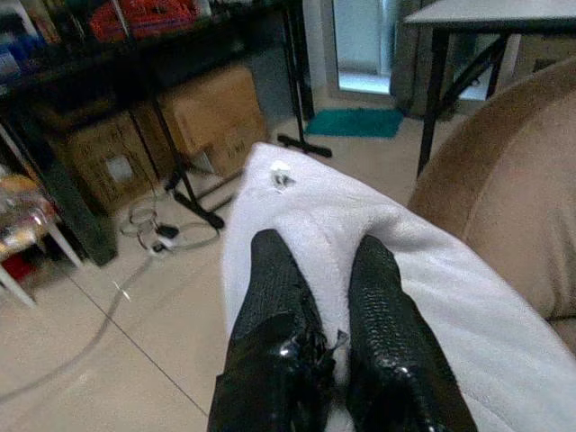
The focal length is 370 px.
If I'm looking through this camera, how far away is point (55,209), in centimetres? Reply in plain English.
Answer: In this image, the depth of point (55,209) is roughly 126.4 centimetres.
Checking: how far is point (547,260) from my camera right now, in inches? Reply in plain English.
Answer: Point (547,260) lies at roughly 18.8 inches from the camera.
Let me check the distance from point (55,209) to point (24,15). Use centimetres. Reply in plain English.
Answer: The actual distance between point (55,209) and point (24,15) is close to 73.7 centimetres.
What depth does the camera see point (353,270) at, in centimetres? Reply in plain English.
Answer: The z-distance from the camera to point (353,270) is 7.0 centimetres.
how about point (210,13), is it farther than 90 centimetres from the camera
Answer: yes
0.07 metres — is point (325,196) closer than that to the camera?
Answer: no
